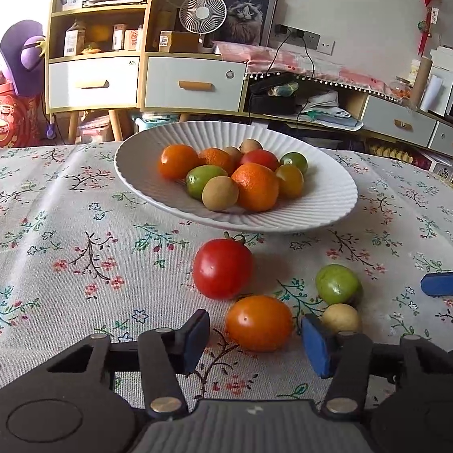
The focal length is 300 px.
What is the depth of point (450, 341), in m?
0.17
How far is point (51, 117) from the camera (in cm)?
89.7
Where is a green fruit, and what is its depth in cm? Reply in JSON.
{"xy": [338, 284], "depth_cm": 17.6}
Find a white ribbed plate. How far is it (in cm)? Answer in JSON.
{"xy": [328, 200], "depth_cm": 23.8}
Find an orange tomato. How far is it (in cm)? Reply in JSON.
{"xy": [259, 322], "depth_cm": 14.5}
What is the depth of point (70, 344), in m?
0.13
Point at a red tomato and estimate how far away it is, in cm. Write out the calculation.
Position in the image: (223, 268)
Endpoints: (192, 267), (253, 270)
Size in the image = √((253 - 192)² + (270 - 267)²) = 61 px
Actual size ≈ 3.5 cm
Depth = focal length · actual size / size in the image = 300 · 3.5 / 61 = 17.2 cm
